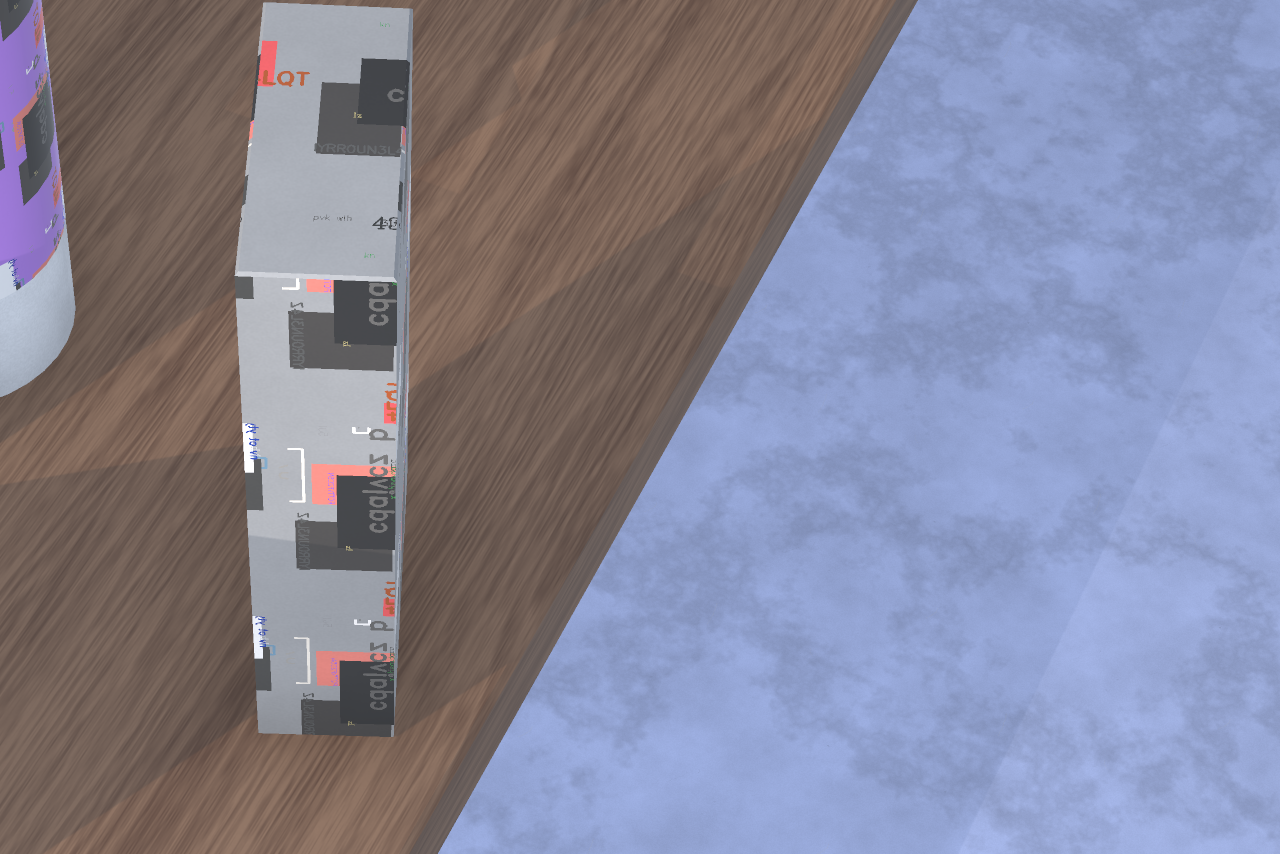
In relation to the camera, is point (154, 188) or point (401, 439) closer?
point (401, 439)

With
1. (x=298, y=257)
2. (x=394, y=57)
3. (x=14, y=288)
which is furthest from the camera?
(x=14, y=288)

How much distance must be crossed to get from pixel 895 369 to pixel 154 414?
1323mm

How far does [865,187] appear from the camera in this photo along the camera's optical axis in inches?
90.04

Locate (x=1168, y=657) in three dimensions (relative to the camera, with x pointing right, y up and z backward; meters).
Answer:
(0.351, -0.153, -2.022)

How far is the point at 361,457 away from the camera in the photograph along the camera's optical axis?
0.730 m

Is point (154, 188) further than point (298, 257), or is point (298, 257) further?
point (154, 188)

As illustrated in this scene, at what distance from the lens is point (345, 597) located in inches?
30.43

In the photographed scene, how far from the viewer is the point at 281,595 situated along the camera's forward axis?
772mm

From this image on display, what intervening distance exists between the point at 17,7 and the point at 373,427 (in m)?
0.166

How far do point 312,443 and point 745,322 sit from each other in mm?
1475

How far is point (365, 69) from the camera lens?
0.726m

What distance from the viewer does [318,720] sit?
81.5 centimetres

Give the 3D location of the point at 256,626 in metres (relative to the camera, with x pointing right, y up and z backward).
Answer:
(-0.099, -0.051, -0.782)

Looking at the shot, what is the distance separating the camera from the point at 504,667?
2.754 ft

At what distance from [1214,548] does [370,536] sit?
140.9cm

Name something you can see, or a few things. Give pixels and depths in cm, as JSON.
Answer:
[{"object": "box", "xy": [326, 362], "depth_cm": 70.4}]

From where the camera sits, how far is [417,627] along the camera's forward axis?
84.6 cm
